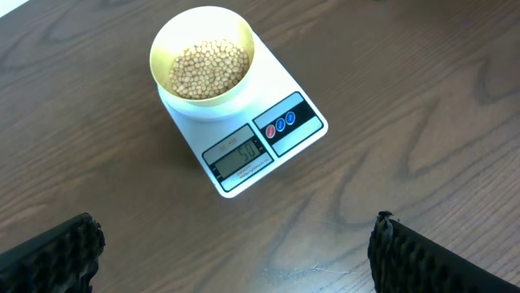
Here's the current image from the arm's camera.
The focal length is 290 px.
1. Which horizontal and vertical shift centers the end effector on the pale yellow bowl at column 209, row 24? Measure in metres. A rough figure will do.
left: 0.03 and up: 0.04
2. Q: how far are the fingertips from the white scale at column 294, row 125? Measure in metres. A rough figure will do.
0.26
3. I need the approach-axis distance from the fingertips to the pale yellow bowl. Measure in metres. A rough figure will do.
0.29
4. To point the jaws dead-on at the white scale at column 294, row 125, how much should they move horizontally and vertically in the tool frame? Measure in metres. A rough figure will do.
right: 0.07 and down: 0.07
